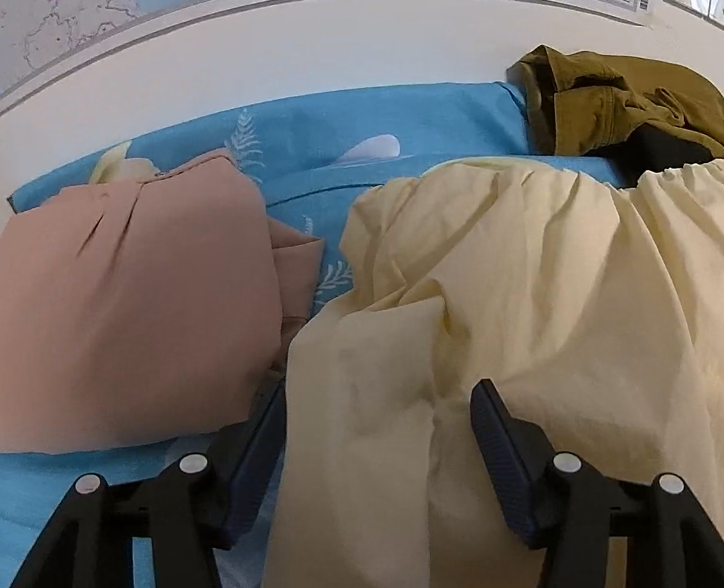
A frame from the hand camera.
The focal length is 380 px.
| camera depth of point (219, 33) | 24cm. |
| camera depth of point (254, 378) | 16cm. |
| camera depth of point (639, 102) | 21cm. |
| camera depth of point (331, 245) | 20cm. |
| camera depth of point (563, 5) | 23cm. |
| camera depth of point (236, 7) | 23cm. |
